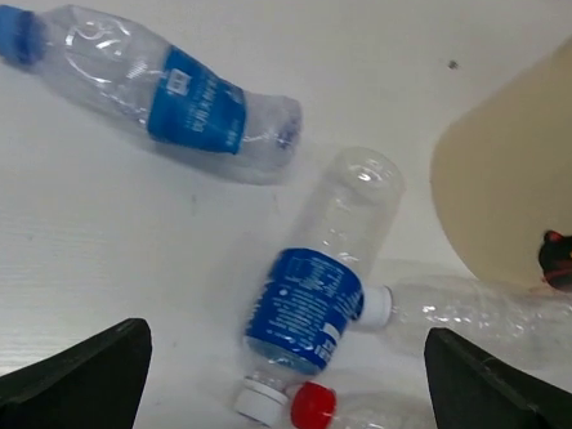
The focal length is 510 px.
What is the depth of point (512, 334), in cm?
40.4
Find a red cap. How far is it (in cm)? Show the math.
Location: (314, 401)
Endpoints: (292, 401), (332, 415)
Size in pixels = √((332 - 292)² + (415 - 401)²) = 42 px
True size ≈ 2.8 cm
Distance from the camera = focal length × true size / size in pixels = 510 × 2.8 / 42 = 34.0 cm
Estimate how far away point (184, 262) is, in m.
0.359
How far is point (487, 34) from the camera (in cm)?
55.4
